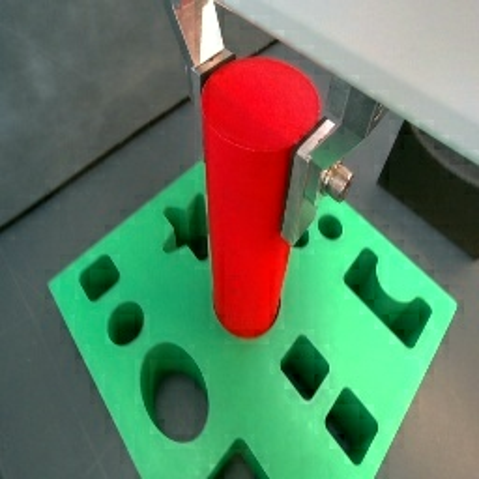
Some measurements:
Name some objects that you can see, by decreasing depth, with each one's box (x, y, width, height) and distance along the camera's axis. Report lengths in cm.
1. black block: [378, 122, 101, 136], 31.0 cm
2. green board with holes: [51, 165, 406, 314], 20.0 cm

